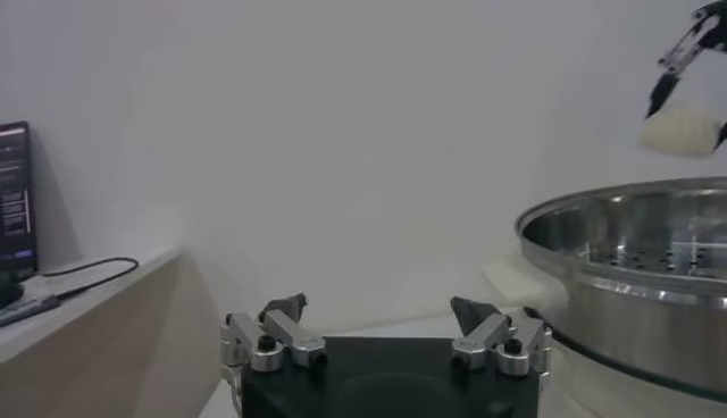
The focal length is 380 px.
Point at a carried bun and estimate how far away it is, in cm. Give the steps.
Location: (677, 128)
Edges: (678, 156), (684, 104)
Span in the image = √((684 − 678)² + (156 − 104)²) = 52 px
Actual span ≈ 5.3 cm
Distance from the camera = focal length × actual span ÷ span in the image = 380 × 5.3 ÷ 52 = 38.7 cm
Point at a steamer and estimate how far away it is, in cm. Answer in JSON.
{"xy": [635, 273], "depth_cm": 22.9}
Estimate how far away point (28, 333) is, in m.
0.379
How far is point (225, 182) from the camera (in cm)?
64.7
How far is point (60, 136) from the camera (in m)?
0.658
